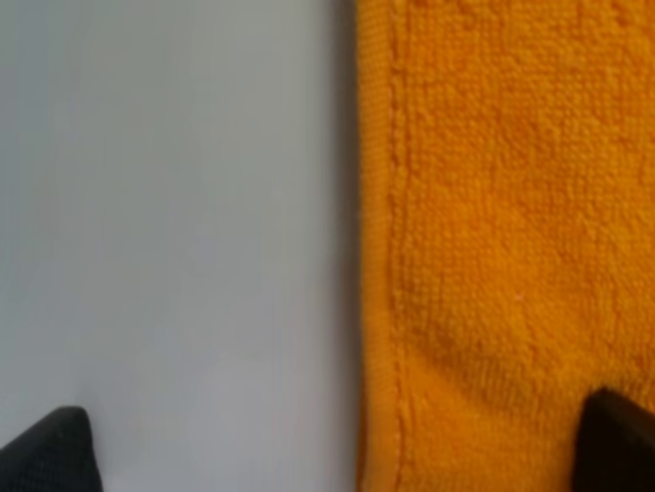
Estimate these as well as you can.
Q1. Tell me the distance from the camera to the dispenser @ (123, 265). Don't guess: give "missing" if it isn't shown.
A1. missing

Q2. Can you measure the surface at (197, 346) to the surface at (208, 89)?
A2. Estimated: 1.9 in.

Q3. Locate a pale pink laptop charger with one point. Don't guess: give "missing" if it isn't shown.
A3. missing

